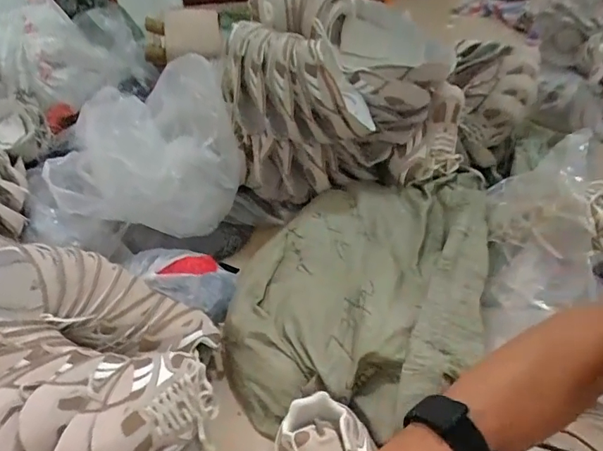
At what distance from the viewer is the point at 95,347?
782 millimetres

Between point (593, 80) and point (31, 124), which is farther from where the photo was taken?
point (593, 80)

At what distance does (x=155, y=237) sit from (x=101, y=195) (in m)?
0.151

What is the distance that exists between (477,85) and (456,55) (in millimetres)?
108

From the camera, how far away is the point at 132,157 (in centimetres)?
99.7

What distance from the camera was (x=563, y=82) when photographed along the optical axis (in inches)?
60.45

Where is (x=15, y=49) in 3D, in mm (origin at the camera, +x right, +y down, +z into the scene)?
(-988, -607, 1585)

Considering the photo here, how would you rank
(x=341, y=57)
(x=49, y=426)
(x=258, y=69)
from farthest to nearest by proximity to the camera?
(x=341, y=57) → (x=258, y=69) → (x=49, y=426)

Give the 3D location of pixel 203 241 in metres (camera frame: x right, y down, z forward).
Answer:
(-0.229, 0.038, 1.080)

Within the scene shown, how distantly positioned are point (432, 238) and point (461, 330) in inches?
10.45

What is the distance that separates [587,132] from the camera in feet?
3.035

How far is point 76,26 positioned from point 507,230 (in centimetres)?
182.6

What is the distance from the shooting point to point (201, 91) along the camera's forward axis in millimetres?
1090

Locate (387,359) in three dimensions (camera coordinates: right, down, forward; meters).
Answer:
(0.138, 0.217, 0.742)

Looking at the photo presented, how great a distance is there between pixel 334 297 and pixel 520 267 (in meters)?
0.348

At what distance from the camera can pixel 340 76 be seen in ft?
3.560

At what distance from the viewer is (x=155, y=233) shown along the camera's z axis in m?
1.065

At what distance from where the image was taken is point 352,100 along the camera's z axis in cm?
104.3

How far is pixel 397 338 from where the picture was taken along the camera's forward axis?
0.767m

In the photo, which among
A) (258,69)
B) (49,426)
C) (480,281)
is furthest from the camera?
(258,69)

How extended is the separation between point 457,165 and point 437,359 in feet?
1.858

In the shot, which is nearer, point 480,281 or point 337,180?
point 480,281

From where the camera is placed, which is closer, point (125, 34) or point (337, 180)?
point (337, 180)
